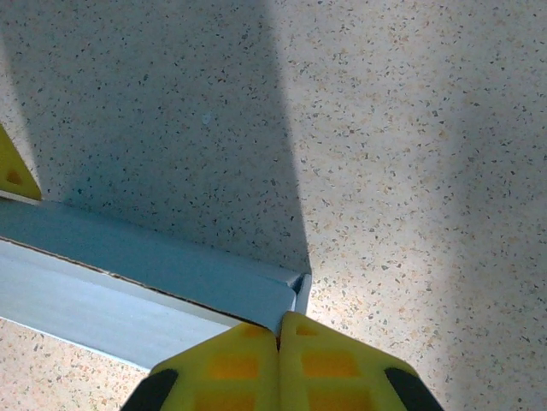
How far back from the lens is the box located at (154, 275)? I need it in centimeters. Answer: 10.2 centimeters.
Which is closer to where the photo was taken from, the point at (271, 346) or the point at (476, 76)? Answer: The point at (271, 346).
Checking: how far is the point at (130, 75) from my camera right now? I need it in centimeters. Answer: 27.0 centimeters.
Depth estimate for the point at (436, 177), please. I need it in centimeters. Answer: 23.0 centimeters.
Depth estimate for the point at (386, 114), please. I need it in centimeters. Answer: 23.9 centimeters.
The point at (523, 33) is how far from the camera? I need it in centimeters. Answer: 23.2 centimeters.
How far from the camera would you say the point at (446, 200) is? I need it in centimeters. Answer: 22.7 centimeters.
